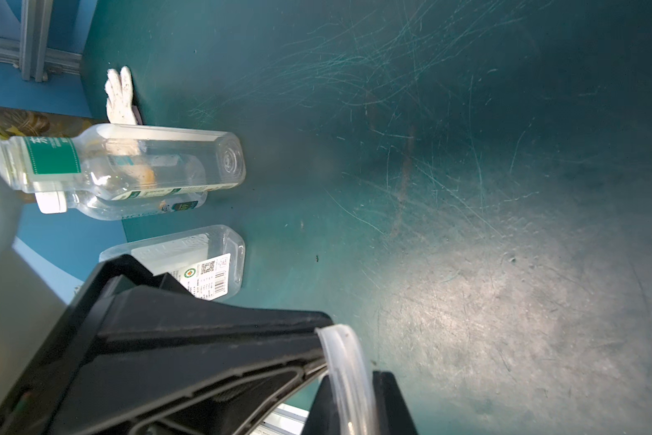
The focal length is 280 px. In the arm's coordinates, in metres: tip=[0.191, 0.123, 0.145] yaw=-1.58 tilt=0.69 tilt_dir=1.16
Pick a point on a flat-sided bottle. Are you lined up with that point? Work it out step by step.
Flat-sided bottle: at (169, 162)
Going straight down, the gripper lands at: (464, 272)
Offset right in the image ~ -0.265 m
Offset up in the image ~ 0.075 m
Image right, in the arm's axes = (cos(yaw), sin(yaw)) = (cos(-1.58), sin(-1.58)) = (-0.009, -1.000)
Image up, in the arm's axes = (-sin(yaw), cos(yaw)) = (1.000, -0.009)
Move = offset right * image right + offset up * image up = -0.265 * (-0.009, -1.000) + 0.075 * (1.000, -0.009) = (0.077, 0.264) m
New position = tip + move = (0.191, 0.123) + (0.077, 0.264) = (0.268, 0.387) m
Distance to move = sqrt(0.077**2 + 0.264**2) = 0.275 m
Lined up (within 0.02 m)? 0.275 >= 0.02, so no
